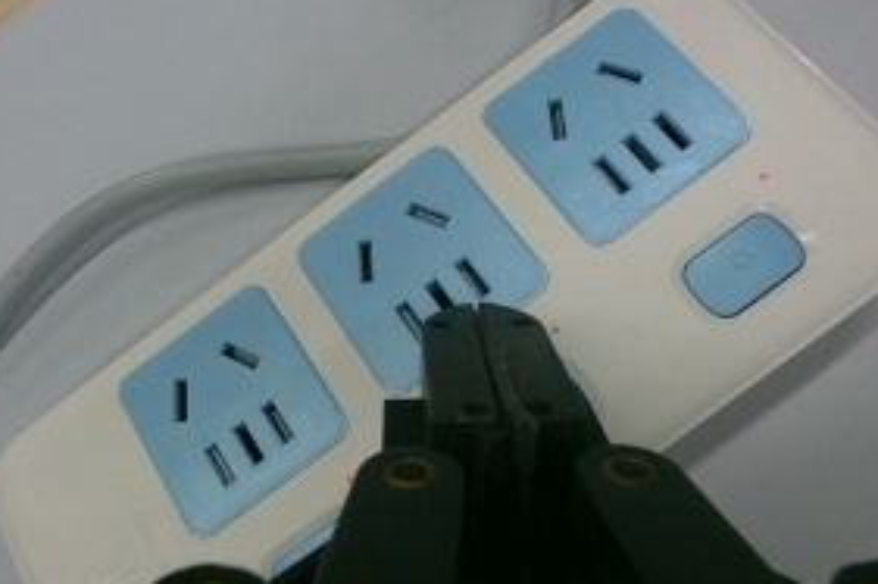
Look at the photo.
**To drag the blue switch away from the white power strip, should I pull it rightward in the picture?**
yes

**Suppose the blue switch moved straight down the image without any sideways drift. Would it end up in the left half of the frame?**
no

